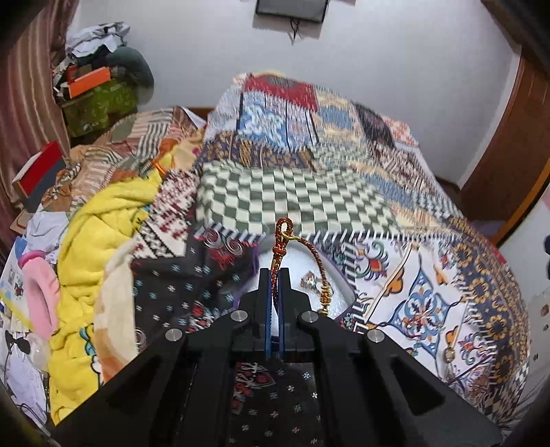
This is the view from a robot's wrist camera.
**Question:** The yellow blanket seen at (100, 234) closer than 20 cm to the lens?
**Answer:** No.

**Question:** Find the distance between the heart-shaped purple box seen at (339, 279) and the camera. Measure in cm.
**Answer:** I'd say 17.9 cm.

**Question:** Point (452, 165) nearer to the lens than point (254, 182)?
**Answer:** No.

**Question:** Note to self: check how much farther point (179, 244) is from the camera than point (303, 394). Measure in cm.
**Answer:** Point (179, 244) sits 7.1 cm further back.

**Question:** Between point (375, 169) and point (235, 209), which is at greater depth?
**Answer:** Probably point (375, 169).

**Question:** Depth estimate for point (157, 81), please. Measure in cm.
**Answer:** Depth: 109.5 cm.

